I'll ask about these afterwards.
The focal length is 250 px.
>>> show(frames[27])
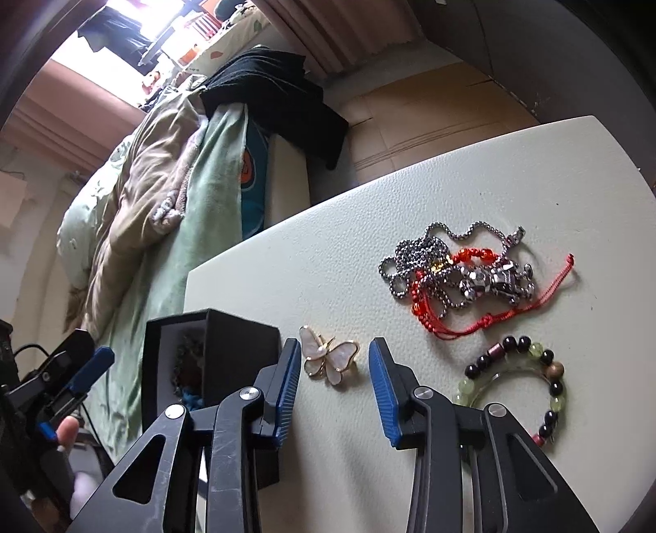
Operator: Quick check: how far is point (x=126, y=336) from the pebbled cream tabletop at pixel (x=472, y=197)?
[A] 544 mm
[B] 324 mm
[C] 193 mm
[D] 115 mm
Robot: [A]
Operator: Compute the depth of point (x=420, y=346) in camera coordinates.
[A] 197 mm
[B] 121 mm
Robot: [B]
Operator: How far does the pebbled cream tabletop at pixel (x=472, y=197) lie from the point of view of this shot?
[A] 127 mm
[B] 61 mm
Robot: [A]
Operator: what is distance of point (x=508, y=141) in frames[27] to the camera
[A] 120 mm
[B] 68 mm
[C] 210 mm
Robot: [A]
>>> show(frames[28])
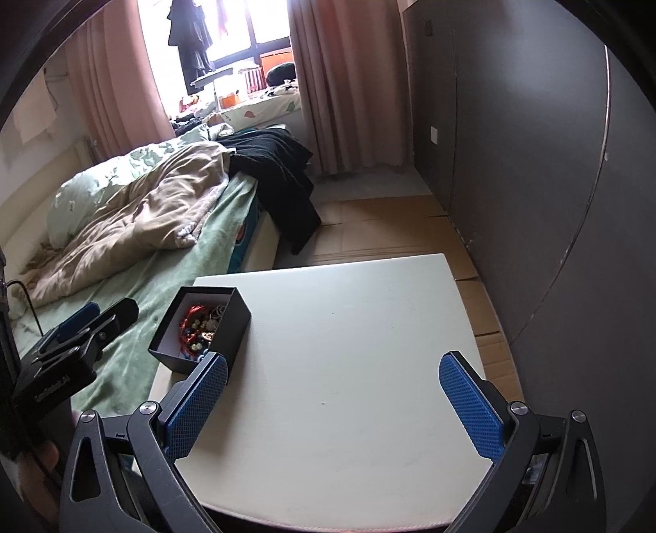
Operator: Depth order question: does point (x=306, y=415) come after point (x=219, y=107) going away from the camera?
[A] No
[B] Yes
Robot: [A]
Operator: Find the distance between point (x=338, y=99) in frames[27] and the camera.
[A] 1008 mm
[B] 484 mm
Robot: [A]
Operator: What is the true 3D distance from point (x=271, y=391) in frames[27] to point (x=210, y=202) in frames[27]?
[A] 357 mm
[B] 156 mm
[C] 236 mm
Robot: [A]
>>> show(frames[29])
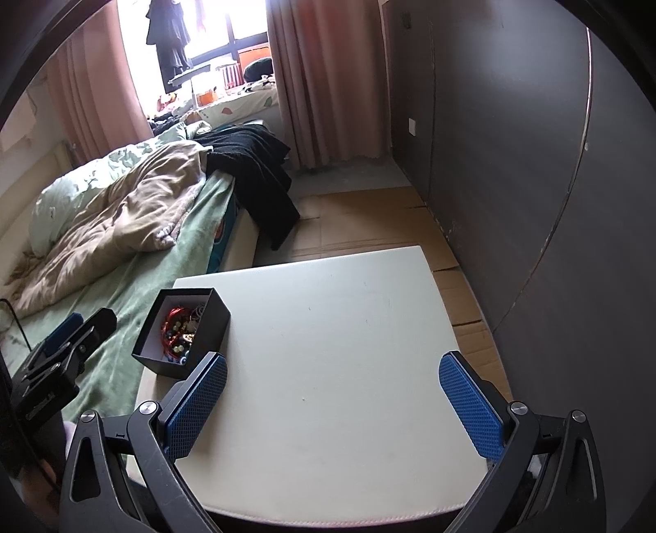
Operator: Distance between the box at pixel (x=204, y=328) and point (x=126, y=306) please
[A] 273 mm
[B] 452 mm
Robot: [A]
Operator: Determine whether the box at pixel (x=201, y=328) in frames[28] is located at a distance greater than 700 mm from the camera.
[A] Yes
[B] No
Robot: [B]
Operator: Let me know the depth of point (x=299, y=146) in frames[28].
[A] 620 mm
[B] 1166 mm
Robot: [B]
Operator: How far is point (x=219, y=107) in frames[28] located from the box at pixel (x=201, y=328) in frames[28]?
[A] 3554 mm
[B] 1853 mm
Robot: [B]
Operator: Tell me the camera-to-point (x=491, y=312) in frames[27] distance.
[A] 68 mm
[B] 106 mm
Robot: [B]
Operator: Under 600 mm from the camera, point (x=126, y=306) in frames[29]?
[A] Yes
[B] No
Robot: [A]
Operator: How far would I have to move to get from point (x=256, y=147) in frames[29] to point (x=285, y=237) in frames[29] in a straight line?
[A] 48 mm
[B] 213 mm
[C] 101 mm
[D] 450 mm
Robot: [D]
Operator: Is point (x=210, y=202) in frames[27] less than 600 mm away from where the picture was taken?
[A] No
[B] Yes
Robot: [B]
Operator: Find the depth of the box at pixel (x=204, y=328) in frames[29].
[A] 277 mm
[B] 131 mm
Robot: [A]
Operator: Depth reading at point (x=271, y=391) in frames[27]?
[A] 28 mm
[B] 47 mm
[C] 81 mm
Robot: [C]
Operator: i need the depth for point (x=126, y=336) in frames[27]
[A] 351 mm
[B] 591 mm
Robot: [A]
